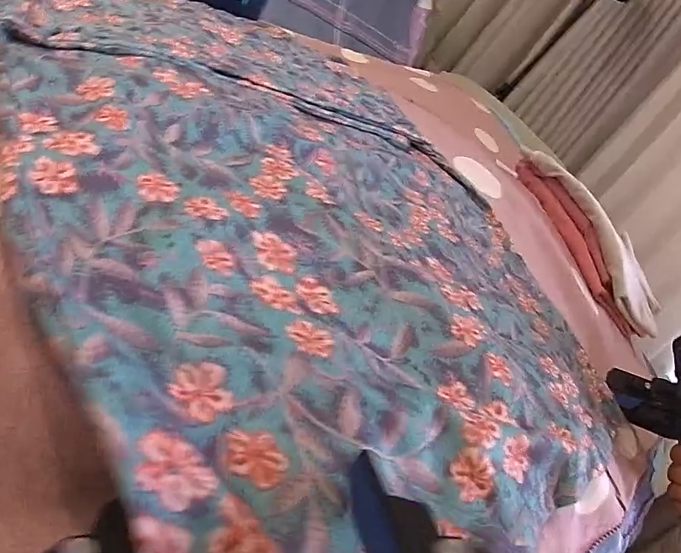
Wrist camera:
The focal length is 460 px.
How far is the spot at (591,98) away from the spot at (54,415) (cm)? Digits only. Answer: 152.4
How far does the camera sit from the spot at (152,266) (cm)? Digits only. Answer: 13.8
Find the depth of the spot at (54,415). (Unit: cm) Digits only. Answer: 9.0
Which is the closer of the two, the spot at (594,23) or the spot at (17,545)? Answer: spot at (17,545)
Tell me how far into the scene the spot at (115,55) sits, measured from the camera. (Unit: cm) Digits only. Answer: 23.5
